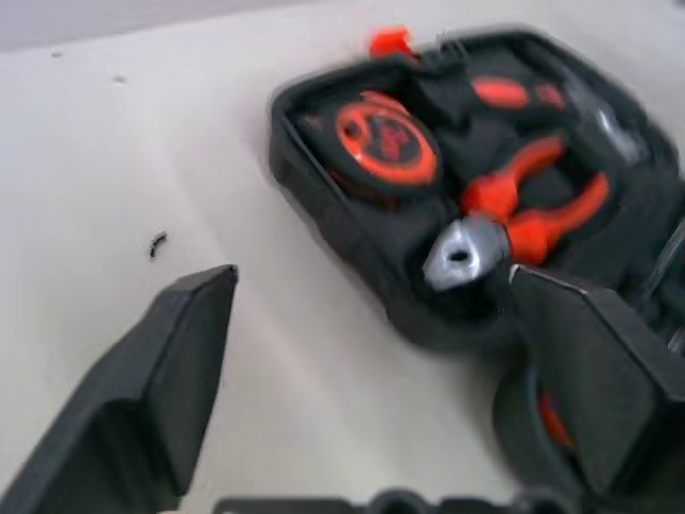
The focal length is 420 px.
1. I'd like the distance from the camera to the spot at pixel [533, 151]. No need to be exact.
The depth is 22cm.
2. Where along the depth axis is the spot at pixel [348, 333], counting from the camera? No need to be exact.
It's roughly 16cm from the lens.
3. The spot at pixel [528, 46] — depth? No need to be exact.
The depth is 29cm.
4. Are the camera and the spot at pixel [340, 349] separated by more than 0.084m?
yes
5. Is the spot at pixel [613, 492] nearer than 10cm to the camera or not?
yes
